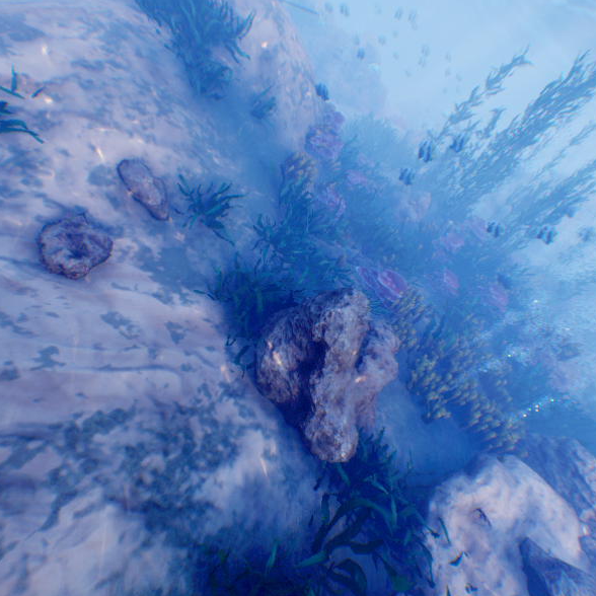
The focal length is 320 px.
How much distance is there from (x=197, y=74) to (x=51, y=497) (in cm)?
974

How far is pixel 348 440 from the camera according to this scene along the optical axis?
16.3 ft

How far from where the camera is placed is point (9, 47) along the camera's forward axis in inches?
240

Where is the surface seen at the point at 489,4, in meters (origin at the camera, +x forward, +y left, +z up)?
(38.91, -22.60, 34.56)

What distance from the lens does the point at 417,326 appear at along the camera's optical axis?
10023mm

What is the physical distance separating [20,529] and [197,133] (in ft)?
26.6

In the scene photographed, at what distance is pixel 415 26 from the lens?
22.6 metres

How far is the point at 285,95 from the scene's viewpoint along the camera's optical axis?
1045 centimetres

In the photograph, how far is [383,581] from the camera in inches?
184

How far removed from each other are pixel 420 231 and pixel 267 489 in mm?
11923

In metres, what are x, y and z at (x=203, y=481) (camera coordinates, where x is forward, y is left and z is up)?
(3.88, 1.14, -2.23)

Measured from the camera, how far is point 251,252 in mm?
8111

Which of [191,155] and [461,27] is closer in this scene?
[191,155]

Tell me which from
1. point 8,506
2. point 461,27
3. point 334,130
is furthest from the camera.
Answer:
point 461,27

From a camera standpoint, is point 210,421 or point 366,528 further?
point 366,528

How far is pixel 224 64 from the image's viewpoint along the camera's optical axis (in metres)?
9.38

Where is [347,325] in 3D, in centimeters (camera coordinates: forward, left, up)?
(501, -77, -44)

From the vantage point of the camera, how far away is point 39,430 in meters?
3.09

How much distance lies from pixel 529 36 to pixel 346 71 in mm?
29781

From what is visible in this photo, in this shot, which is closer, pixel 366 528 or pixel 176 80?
pixel 366 528

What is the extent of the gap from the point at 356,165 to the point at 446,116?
13.5m

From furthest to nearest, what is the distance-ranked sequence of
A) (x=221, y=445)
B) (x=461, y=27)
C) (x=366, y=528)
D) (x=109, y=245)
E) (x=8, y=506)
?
1. (x=461, y=27)
2. (x=109, y=245)
3. (x=366, y=528)
4. (x=221, y=445)
5. (x=8, y=506)

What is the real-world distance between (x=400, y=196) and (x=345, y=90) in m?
13.7
